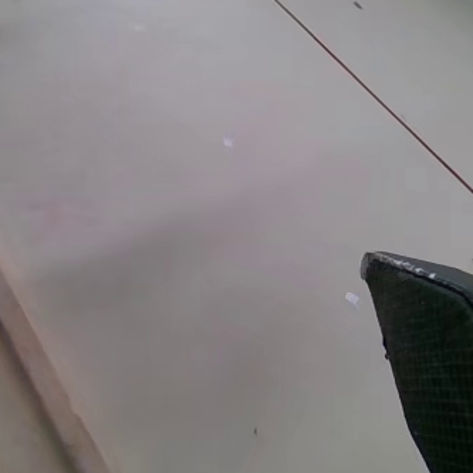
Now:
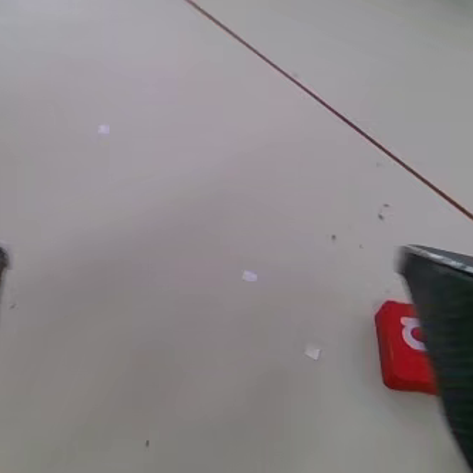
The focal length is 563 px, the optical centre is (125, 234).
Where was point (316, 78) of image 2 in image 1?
[422, 126]
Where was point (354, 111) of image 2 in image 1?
[455, 163]
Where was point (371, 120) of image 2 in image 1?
[470, 173]
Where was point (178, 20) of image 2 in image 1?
[297, 51]
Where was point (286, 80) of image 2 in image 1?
[394, 123]
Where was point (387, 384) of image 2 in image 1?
hidden
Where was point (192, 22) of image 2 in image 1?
[310, 54]
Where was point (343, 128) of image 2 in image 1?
[443, 177]
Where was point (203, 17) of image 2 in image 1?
[321, 52]
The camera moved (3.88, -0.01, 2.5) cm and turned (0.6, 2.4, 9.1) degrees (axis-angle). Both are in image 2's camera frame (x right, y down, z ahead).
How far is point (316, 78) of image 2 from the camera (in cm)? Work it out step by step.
In image 1: (422, 126)
Lens distortion: small
With the camera's turn undone = (422, 126) rotated by (-0.6, -2.4, -9.1) degrees = (372, 91)
Parallax in x = 372 - 316 = 56 px
Pixels from centre = 372 - 125 = 247 px
Depth = (focal length × move right - pixels from centre × move ahead) / parallax = (563 × 3.88 - 247 × 2.5) / 56 = (2184.44 - 617.5) / 56 = 1566.94 / 56 = 28.0 cm
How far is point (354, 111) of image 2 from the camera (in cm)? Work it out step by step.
In image 1: (455, 163)
Lens distortion: small
With the camera's turn undone = (455, 163) rotated by (-0.6, -2.4, -9.1) degrees = (409, 122)
Parallax in x = 409 - 354 = 55 px
Pixels from centre = 409 - 125 = 284 px
Depth = (focal length × move right - pixels from centre × move ahead) / parallax = (563 × 3.88 - 284 × 2.5) / 55 = (2184.44 - 710) / 55 = 1474.44 / 55 = 26.8 cm
